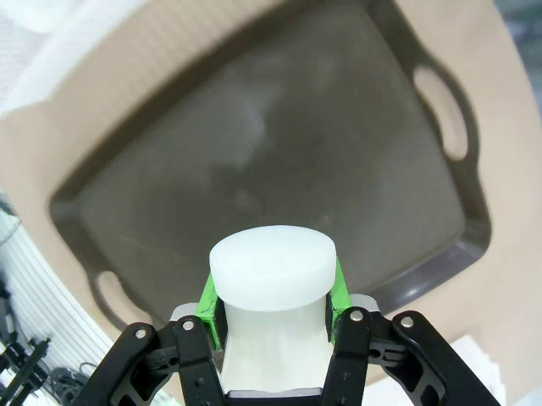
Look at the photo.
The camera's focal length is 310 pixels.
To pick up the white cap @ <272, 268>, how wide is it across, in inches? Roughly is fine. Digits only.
2

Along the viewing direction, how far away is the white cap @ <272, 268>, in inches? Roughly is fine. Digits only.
4

